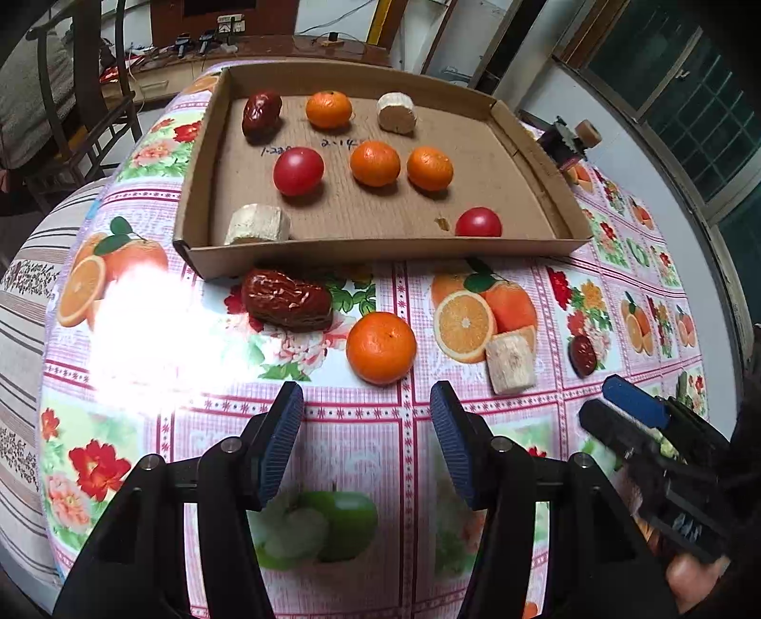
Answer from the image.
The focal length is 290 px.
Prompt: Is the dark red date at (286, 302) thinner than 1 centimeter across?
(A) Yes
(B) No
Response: B

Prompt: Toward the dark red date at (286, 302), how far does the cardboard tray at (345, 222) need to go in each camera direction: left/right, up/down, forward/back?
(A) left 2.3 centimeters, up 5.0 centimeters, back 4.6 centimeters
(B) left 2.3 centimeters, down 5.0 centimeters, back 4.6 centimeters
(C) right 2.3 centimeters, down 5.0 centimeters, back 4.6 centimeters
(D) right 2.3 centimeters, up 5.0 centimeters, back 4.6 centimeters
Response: B

